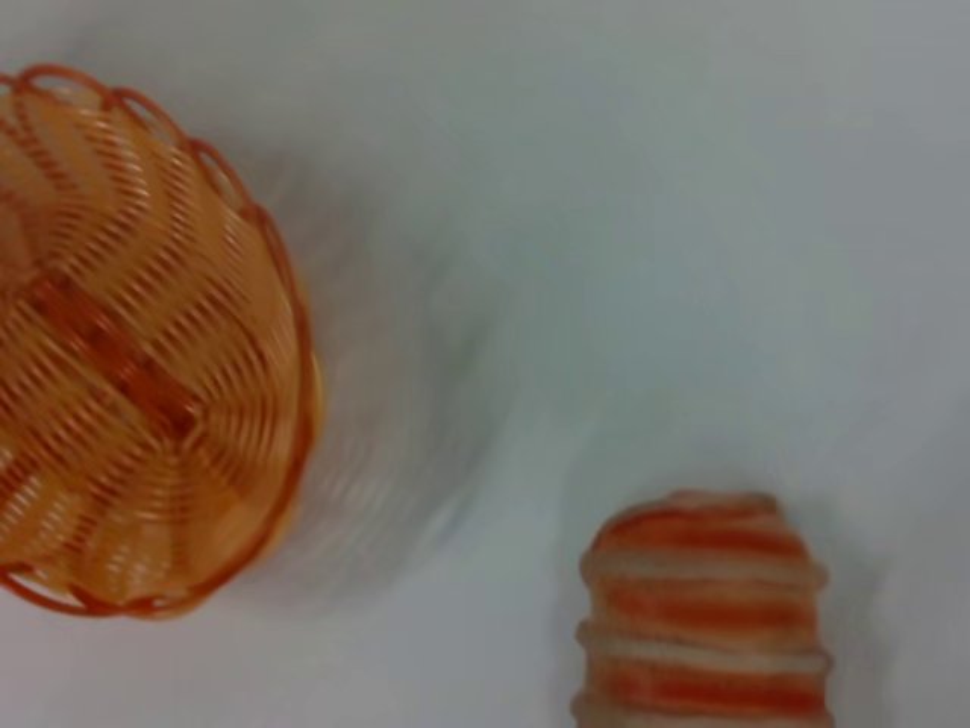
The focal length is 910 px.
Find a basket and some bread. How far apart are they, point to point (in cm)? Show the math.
Basket: pixel (162, 393), depth ≈ 28.3 cm
Bread: pixel (699, 637), depth ≈ 22.0 cm
Offset in the image plane ≈ 16.0 cm
Depth offset = 28.3 − 22.0 = 6.3 cm
Straight-line distance = √(offset in the image plane² + depth offset²) = √(16.0² + 6.3²) = 17.2 cm
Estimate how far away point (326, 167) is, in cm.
31.0
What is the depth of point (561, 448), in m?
0.271
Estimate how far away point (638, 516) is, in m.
0.238
